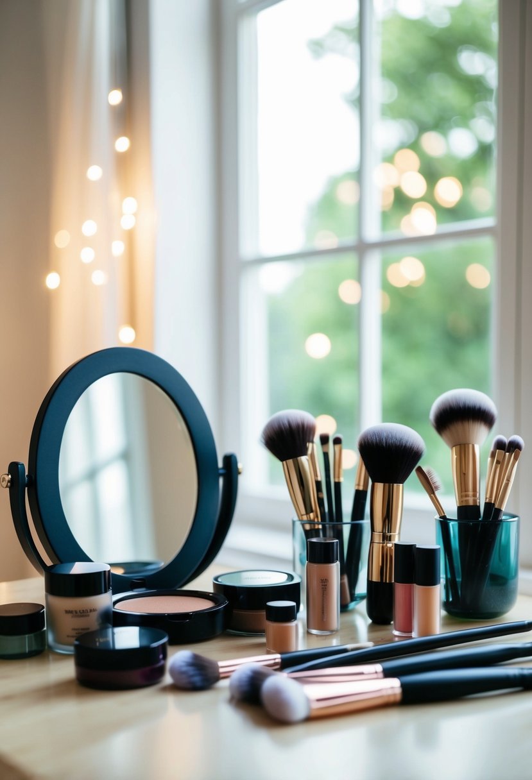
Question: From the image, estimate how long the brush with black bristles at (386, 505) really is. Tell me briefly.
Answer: Around 14.8 cm, longest side.

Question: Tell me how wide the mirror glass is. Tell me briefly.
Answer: Approximately 11.2 cm.

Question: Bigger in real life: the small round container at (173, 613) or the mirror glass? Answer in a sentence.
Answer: The mirror glass is bigger.

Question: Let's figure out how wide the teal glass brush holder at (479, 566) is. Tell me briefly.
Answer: Approximately 5.5 cm.

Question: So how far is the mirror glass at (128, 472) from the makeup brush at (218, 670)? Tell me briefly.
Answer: About 29.3 cm.

